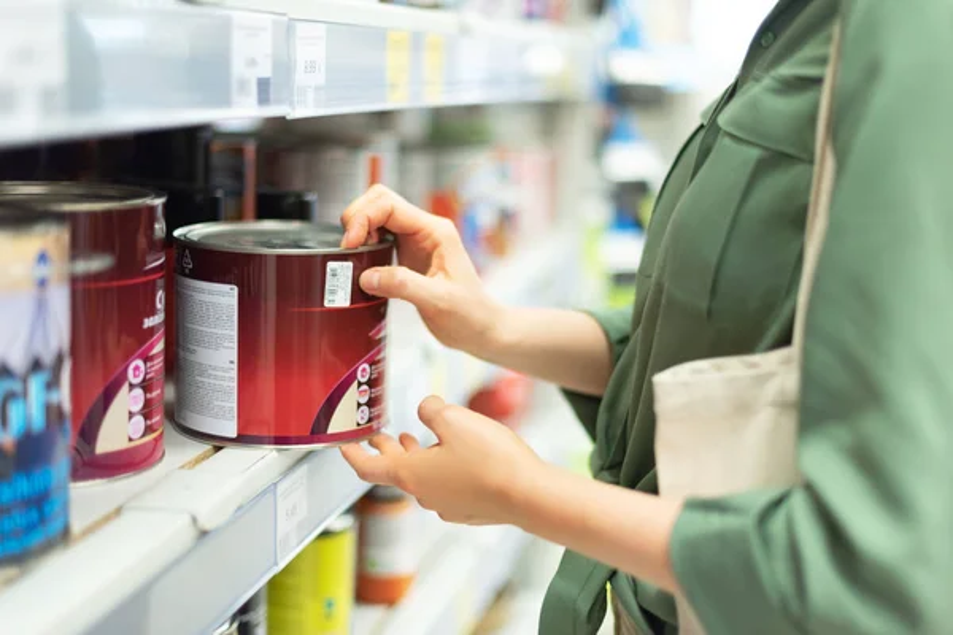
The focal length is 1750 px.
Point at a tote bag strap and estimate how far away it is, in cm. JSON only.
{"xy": [818, 191], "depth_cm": 115.9}
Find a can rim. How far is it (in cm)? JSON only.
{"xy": [221, 226], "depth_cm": 136.5}
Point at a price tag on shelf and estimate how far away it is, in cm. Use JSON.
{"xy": [291, 510], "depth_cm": 129.4}
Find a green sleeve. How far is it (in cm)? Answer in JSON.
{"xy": [617, 345], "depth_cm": 156.6}
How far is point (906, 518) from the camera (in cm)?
105.4
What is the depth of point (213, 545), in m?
1.168
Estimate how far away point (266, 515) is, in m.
1.252
